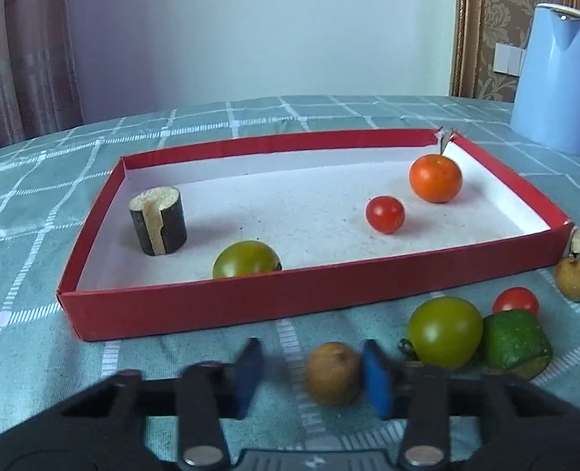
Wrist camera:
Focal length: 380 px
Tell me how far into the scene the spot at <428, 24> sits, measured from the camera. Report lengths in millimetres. 951 mm
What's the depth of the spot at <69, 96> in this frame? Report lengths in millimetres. 1078 mm
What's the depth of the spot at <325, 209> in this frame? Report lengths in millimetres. 279 mm
